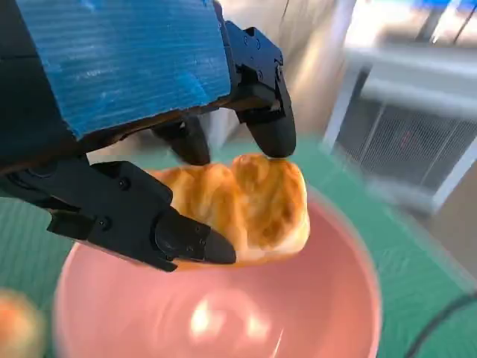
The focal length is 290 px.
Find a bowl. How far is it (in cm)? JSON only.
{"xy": [310, 305], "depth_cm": 23.5}
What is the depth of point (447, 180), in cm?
109.3
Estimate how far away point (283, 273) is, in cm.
25.5
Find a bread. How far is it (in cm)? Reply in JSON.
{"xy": [264, 212], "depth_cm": 13.8}
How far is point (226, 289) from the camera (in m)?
0.27
